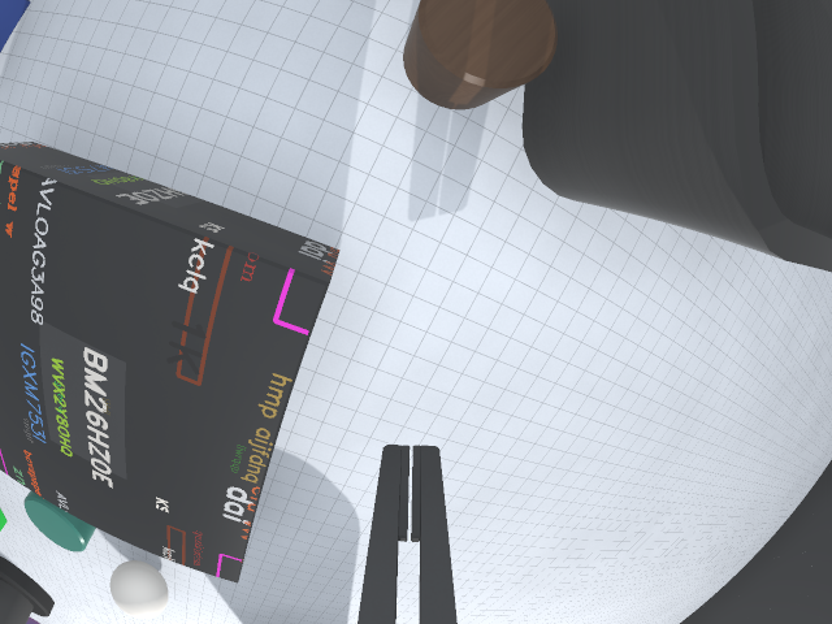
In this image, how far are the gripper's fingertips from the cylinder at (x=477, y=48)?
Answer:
0.109 metres
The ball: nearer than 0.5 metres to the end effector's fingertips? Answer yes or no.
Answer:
yes
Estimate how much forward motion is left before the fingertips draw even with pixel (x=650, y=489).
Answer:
0.022 metres
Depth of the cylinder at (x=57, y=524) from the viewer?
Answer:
0.124 metres
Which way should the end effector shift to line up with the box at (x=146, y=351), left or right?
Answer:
left
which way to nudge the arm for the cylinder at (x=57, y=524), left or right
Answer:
left
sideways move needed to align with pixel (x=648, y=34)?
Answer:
0.045 metres right
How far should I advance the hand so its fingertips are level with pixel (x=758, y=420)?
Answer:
0.045 metres
